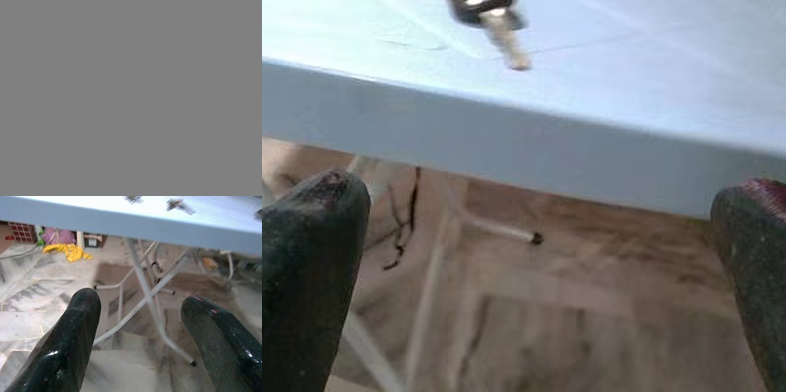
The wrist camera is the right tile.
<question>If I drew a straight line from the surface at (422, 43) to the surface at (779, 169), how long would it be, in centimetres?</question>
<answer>about 16.1cm</answer>
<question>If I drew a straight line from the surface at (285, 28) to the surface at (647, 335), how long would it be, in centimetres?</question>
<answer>about 96.8cm</answer>
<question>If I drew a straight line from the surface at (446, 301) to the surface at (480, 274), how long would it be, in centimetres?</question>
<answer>about 9.8cm</answer>
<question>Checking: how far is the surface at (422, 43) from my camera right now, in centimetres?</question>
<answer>about 23.4cm</answer>
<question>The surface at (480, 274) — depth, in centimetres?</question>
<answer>about 109.4cm</answer>
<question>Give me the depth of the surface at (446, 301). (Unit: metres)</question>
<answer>about 1.029m</answer>
